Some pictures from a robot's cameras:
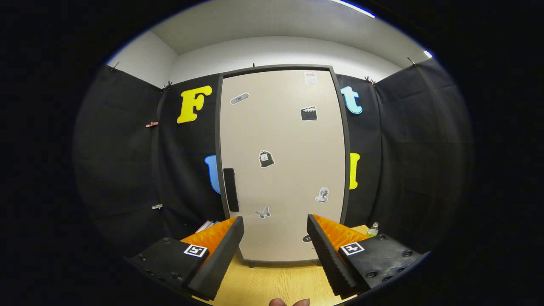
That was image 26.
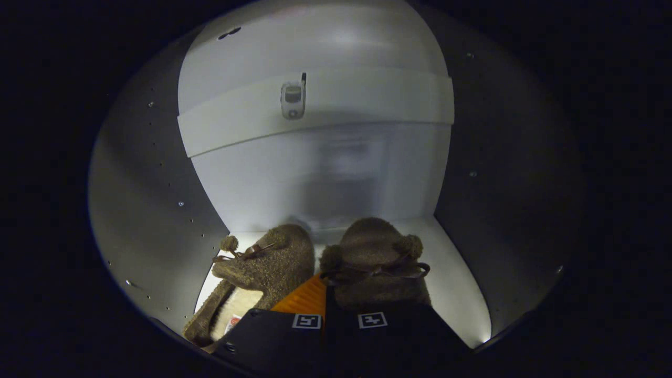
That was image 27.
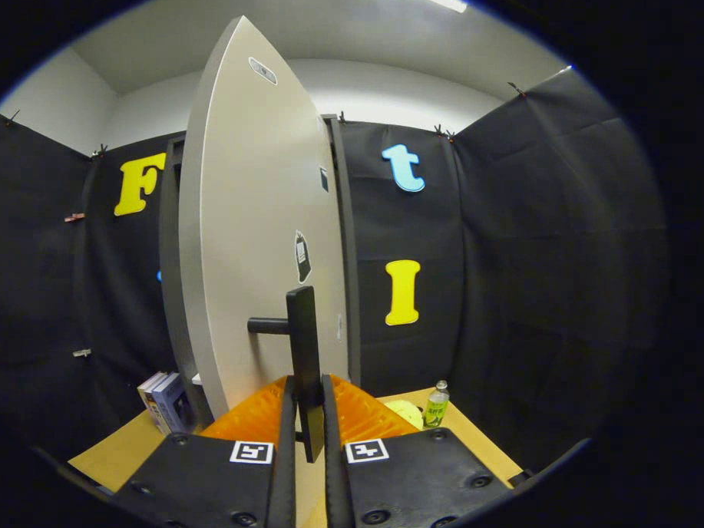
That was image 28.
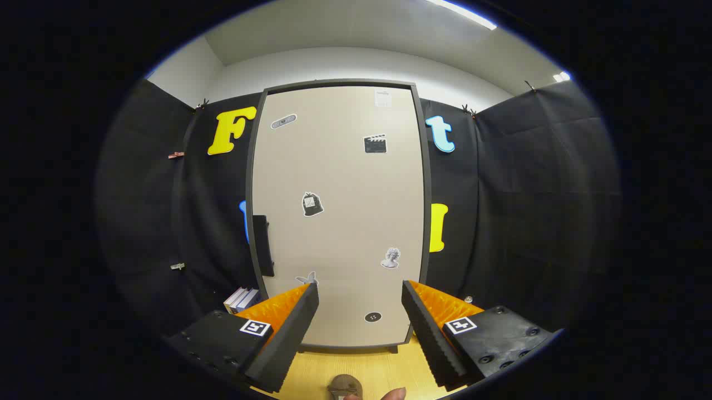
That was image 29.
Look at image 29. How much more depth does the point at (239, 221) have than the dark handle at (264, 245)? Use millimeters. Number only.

385

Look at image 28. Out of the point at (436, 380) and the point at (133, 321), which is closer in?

point at (133, 321)

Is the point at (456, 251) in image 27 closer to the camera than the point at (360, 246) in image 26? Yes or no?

no

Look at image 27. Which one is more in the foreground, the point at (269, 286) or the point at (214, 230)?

point at (269, 286)

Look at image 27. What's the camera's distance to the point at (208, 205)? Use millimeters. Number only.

206

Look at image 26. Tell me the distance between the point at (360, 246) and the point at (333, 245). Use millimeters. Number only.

21

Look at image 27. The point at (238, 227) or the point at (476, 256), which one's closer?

point at (476, 256)

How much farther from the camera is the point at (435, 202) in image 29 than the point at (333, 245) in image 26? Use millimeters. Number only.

761

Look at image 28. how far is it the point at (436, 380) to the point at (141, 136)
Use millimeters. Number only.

1878

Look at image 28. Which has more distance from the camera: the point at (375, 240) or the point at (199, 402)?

point at (375, 240)

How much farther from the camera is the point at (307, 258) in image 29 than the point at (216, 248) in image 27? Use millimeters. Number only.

138

